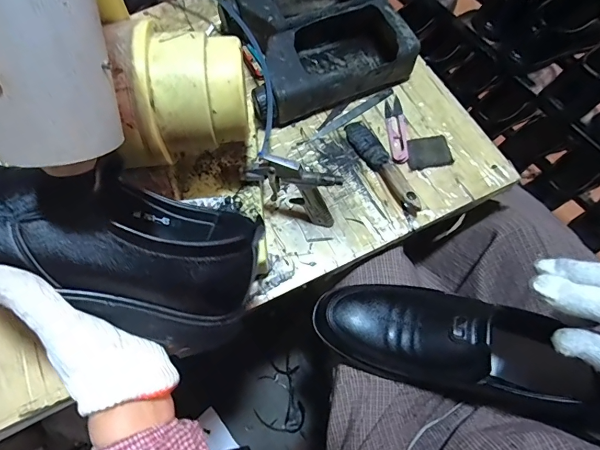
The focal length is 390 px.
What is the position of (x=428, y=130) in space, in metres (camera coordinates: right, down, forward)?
(0.172, -0.128, 0.542)

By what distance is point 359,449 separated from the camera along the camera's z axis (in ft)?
1.339

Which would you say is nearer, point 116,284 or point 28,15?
point 28,15

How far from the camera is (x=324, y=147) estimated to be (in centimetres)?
52.8

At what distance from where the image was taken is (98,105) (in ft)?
0.646

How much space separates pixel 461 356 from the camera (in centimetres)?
36.4

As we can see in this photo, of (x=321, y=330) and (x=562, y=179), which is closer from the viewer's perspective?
(x=321, y=330)

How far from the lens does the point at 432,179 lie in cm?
51.0

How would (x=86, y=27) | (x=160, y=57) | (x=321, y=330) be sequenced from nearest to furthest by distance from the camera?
(x=86, y=27)
(x=160, y=57)
(x=321, y=330)

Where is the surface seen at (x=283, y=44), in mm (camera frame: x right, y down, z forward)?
(-22, -236, 515)

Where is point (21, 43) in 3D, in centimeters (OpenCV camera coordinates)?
(-11.9, -7.7, 16.2)

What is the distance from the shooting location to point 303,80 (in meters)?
0.492

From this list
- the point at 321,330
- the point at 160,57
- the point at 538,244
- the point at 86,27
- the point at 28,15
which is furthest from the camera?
the point at 538,244

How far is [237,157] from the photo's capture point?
45.6 centimetres

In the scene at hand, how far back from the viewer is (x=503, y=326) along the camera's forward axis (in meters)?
0.437

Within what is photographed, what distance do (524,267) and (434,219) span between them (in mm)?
121

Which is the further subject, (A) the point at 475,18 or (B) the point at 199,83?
(A) the point at 475,18

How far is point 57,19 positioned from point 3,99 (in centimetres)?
4.3

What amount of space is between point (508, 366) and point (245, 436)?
0.613 m

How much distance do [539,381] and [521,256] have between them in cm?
14.9

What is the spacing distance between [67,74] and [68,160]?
41mm

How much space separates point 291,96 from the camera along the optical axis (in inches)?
19.27

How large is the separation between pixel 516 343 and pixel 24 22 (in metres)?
0.481
